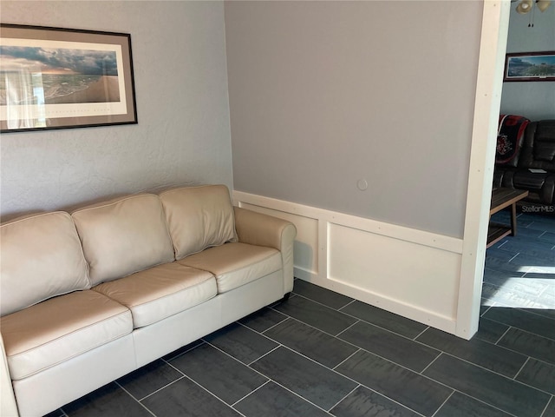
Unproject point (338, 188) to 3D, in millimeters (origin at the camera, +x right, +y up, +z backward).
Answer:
(425, 142, -3086)

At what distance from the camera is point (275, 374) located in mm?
2348

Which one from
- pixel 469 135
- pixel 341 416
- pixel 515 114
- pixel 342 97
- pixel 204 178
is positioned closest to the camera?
pixel 341 416

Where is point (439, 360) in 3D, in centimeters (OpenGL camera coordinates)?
(89, -83, -243)

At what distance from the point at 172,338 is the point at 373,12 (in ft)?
7.28

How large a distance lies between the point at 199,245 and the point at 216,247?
138 mm

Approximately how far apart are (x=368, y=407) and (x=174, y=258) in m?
1.49

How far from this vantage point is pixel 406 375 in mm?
2309

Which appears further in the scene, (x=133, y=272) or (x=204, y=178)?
(x=204, y=178)

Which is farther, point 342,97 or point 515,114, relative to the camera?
point 515,114

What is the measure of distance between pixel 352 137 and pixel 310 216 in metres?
0.70

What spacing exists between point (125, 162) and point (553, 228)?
4.17m

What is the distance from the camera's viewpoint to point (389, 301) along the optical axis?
296 cm

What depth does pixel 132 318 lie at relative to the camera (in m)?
2.23

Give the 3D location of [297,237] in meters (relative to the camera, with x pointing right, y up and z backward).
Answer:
(0.16, -0.23, -3.45)

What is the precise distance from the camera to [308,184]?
3270mm

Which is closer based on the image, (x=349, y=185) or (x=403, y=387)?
(x=403, y=387)

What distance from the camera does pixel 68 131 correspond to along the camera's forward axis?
2.77 metres

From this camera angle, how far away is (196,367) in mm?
2418

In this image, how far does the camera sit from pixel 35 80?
2570mm

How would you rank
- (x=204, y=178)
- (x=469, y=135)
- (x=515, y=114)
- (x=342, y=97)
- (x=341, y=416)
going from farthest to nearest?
(x=515, y=114), (x=204, y=178), (x=342, y=97), (x=469, y=135), (x=341, y=416)

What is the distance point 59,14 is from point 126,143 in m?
0.86

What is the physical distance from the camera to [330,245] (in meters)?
3.23
